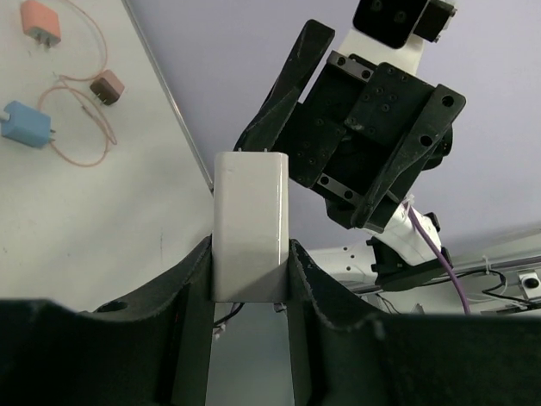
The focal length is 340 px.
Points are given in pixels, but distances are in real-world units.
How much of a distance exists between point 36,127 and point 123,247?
0.21 metres

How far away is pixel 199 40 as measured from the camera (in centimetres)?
75.8

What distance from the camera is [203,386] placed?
0.11 metres

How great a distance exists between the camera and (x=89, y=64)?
559mm

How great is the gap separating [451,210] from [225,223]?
80.9 cm

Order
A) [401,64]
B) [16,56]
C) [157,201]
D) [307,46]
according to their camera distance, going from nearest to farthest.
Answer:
[307,46]
[401,64]
[16,56]
[157,201]

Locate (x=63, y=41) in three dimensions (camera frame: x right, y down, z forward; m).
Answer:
(-0.325, -0.253, 0.522)

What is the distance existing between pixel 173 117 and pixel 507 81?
0.70 m

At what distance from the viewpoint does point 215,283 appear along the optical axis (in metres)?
0.12

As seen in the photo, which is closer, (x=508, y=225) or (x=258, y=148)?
(x=258, y=148)

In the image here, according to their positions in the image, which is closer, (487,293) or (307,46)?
(307,46)

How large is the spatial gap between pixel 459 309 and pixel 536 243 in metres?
0.23

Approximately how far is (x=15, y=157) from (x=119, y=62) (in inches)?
12.21

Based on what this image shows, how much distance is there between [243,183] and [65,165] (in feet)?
1.45

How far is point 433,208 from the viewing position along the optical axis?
80.3 cm

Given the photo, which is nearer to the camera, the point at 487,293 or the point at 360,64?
the point at 360,64

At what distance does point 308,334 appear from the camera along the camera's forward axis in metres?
0.07

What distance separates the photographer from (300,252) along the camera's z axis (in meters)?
0.12

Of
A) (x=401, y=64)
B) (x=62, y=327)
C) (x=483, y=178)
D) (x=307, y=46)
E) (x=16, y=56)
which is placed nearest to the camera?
(x=62, y=327)

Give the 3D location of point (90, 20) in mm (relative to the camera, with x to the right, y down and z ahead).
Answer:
(-319, -325, 592)

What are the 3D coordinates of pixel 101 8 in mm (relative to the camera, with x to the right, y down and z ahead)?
(-318, -365, 625)

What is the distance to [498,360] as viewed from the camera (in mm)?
31

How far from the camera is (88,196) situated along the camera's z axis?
1.599 feet
